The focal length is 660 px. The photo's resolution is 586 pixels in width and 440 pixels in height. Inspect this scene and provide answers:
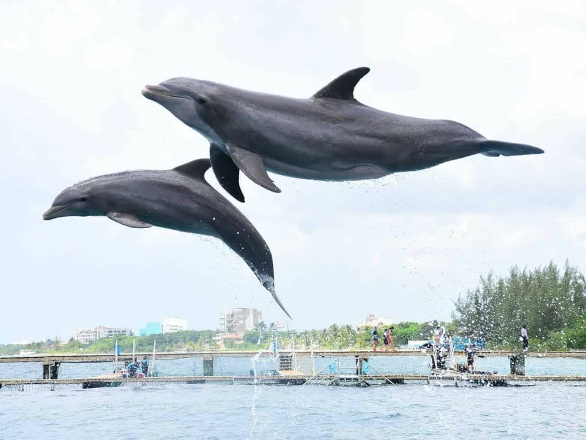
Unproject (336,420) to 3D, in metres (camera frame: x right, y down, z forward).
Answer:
(1.43, 6.61, 21.68)

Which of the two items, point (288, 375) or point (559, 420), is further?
point (288, 375)

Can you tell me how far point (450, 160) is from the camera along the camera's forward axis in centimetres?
597

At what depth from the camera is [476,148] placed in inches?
233

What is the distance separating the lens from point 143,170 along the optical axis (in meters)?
7.06

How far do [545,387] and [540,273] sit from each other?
35.2 m

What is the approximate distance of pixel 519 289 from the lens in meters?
59.8

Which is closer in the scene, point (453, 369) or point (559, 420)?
point (559, 420)

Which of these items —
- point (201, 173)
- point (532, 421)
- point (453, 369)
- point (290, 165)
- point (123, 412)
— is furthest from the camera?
point (453, 369)

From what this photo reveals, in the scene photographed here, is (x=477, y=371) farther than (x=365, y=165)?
Yes

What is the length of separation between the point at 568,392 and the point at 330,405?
35.7 feet

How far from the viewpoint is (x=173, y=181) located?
6.88 metres

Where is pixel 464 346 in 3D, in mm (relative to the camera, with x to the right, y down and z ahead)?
(8820, 6477, 33804)

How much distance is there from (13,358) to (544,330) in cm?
4168

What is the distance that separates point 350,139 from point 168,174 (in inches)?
90.5

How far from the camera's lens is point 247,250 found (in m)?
6.93

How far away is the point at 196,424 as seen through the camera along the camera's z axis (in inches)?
844

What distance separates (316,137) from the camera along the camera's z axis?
5.51 meters

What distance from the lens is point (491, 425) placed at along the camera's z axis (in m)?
19.9

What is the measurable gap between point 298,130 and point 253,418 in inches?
738

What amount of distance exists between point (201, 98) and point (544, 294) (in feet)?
190

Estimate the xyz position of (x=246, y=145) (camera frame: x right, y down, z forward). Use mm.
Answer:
(-388, -613, 5397)

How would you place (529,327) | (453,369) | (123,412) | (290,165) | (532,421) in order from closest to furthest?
(290,165)
(532,421)
(123,412)
(453,369)
(529,327)
